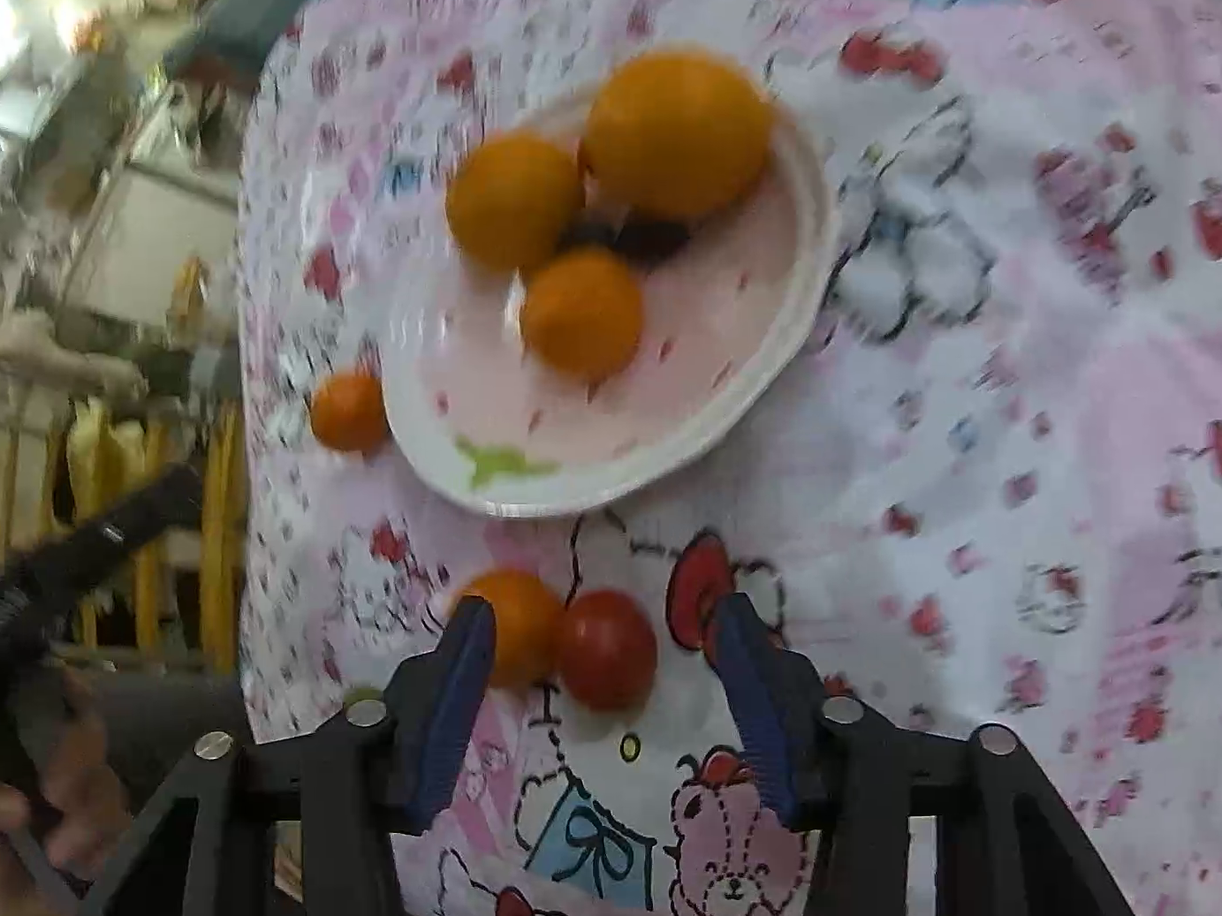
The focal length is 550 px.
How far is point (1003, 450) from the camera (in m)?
0.114
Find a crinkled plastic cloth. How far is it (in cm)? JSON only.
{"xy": [1031, 486], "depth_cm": 10.9}
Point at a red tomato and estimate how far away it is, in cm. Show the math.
Position in the image: (604, 633)
Opposite edges: (558, 650), (656, 650)
Span in the image = 656 − 558 = 98 px
Actual span ≈ 3.0 cm
Depth = focal length × actual span / span in the image = 550 × 3.0 / 98 = 16.8 cm
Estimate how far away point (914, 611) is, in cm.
11.7
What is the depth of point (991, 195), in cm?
12.2
